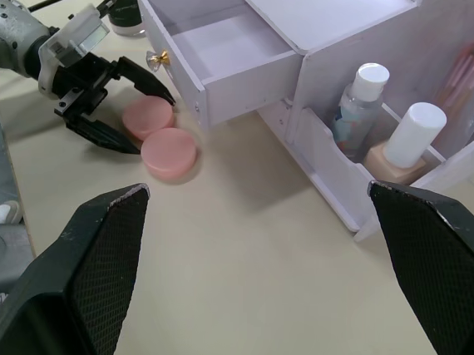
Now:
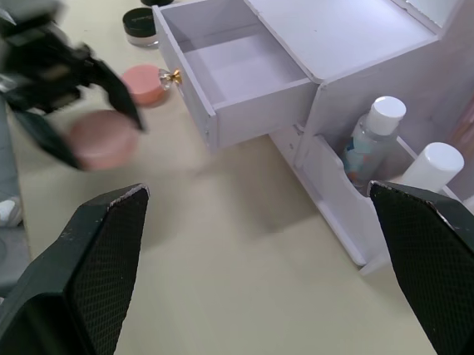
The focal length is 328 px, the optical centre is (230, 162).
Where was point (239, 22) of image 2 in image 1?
[222, 3]
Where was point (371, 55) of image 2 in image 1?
[353, 25]
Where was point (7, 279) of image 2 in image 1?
[9, 275]
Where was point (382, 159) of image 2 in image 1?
[370, 125]
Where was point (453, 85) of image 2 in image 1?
[435, 53]
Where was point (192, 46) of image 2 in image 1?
[178, 29]
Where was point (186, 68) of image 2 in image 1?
[173, 47]
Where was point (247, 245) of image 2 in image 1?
[244, 220]
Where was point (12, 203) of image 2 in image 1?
[7, 207]
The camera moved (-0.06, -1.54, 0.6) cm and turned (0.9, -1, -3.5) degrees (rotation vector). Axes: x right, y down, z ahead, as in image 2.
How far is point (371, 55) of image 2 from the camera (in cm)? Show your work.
In image 1: (353, 25)
Lens distortion: small
Without the rotation = (353, 25) rotated by (-0.9, 1, 3.5) degrees = (367, 38)
Parallax in y = 38 - 55 = -17 px
Pixels from centre = 38 - 162 = -124 px
Depth = (focal length * move down - pixels from centre * move ahead) / parallax = (328 * (-1.54) - (-124) * 0.6) / (-17) = (-505.12 - (-74.4)) / (-17) = -430.72 / (-17) = 25.3 cm
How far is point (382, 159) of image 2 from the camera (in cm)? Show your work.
In image 1: (370, 125)
Lens distortion: small
Without the rotation = (370, 125) rotated by (-0.9, 1, 3.5) degrees = (378, 139)
Parallax in y = 139 - 159 = -20 px
Pixels from centre = 139 - 162 = -23 px
Depth = (focal length * move down - pixels from centre * move ahead) / parallax = (328 * (-1.54) - (-23) * 0.6) / (-20) = (-505.12 - (-13.8)) / (-20) = -491.32 / (-20) = 24.6 cm
